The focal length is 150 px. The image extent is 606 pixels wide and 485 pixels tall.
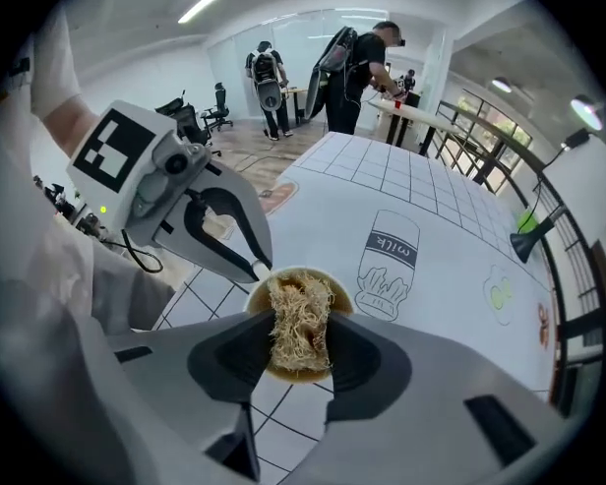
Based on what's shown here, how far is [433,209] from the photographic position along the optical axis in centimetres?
26.4

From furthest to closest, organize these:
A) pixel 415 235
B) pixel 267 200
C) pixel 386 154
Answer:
pixel 386 154, pixel 267 200, pixel 415 235

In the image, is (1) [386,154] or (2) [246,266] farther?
(1) [386,154]

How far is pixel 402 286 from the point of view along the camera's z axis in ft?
0.621

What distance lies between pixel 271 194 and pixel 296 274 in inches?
9.34

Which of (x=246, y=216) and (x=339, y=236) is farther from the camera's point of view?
(x=339, y=236)

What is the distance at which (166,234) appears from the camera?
3.94 inches

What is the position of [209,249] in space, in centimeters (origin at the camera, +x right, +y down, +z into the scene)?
(-8.1, 0.6, 11.6)

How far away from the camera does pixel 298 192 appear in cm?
30.5

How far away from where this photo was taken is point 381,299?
18.4 cm

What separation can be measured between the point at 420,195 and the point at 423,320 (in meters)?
0.275

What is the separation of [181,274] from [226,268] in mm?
1311

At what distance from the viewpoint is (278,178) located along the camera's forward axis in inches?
13.23

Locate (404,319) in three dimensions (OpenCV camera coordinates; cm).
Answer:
(13.7, 10.4, 16.6)

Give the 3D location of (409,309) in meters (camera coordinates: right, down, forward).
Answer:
(0.148, 0.094, 0.172)

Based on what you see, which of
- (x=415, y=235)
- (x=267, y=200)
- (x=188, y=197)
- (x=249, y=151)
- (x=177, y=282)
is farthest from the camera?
(x=249, y=151)

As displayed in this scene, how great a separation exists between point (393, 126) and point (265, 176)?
155.1 cm

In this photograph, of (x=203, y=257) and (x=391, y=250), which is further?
(x=391, y=250)

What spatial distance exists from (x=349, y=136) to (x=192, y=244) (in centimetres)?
60.0

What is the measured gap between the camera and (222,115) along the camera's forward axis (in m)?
2.786

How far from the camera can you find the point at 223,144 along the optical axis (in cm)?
240.8

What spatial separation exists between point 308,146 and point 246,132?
167.8cm

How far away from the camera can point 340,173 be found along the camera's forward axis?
1.096 ft
